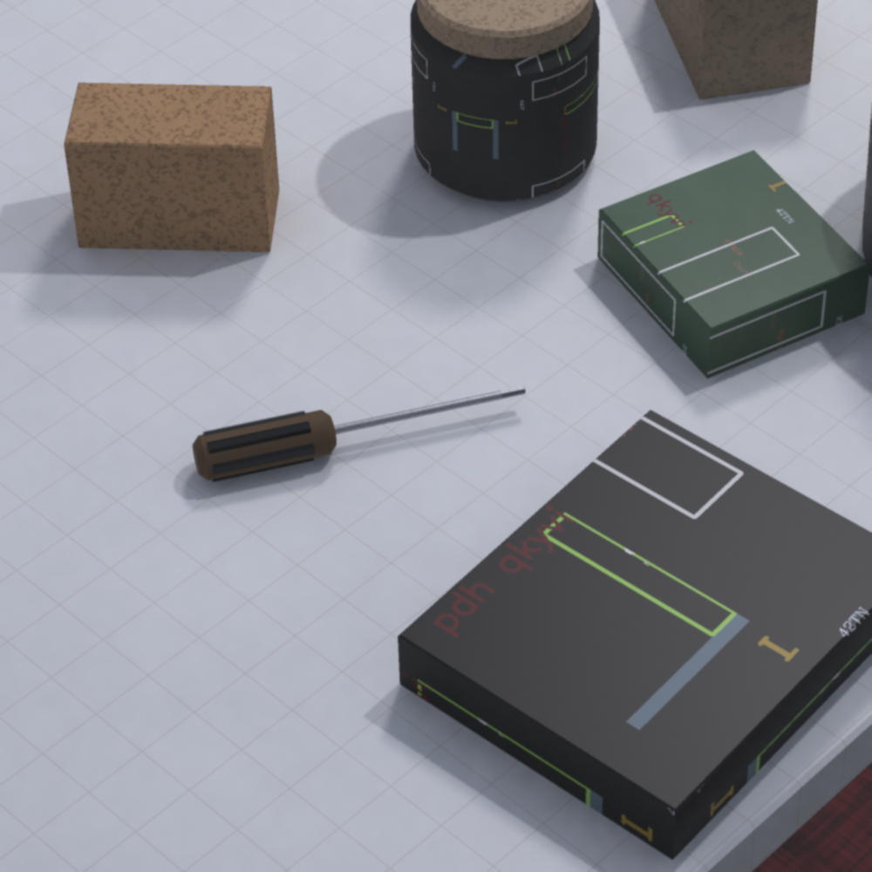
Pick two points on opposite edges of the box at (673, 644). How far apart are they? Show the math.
Physical size ≈ 13.2 cm
Edges: (535, 511), (780, 747)
Apparent size = √((780 − 535)² + (747 − 511)²) = 340 px
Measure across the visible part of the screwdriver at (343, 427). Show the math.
Physical size ≈ 13.9 cm
Edges: (194, 459), (525, 389)
Apparent size = √((525 − 194)² + (459 − 389)²) = 338 px
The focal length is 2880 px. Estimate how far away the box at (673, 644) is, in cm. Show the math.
Distance = focal length × physical size / apparent size = 2880 × 13.2 / 340 = 111.8 cm
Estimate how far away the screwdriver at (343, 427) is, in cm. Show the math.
Distance = focal length × physical size / apparent size = 2880 × 13.9 / 338 = 118.4 cm
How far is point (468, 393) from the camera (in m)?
1.19
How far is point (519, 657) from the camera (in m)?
1.05
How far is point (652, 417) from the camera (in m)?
1.14
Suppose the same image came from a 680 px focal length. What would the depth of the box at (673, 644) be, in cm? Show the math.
Distance = focal length × physical size / apparent size = 680 × 13.2 / 340 = 26.4 cm
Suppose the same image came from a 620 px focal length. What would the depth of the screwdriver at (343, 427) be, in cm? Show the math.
Distance = focal length × physical size / apparent size = 620 × 13.9 / 338 = 25.5 cm
